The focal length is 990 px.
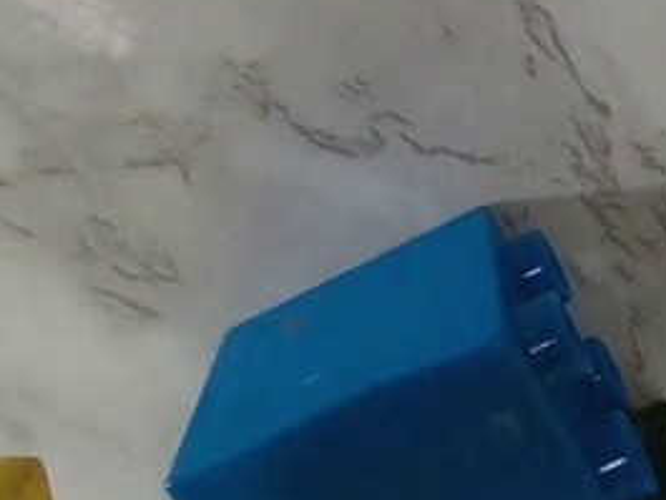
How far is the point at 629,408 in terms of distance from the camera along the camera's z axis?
128 millimetres

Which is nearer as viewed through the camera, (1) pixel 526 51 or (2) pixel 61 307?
(1) pixel 526 51

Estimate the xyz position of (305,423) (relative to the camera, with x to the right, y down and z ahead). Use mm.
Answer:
(-3, 17, 100)

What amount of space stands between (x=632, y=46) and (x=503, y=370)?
4.2 cm

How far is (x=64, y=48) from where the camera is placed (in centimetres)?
11.7

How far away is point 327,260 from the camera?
126 millimetres

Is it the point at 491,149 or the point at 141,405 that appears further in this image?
the point at 141,405

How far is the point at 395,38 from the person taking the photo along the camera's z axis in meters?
0.113

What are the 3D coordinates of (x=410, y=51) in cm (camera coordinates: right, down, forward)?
(0.9, -2.3, 11.3)

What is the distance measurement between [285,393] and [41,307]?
4.2 centimetres

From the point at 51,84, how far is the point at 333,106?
0.034 m

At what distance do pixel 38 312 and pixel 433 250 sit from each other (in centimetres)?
5.3

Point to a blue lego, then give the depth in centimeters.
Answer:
[400, 491], 10.1 centimeters

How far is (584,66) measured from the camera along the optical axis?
0.112 meters

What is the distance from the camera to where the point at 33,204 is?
0.415 ft

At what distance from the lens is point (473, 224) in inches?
4.61

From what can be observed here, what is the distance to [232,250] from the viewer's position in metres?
0.127
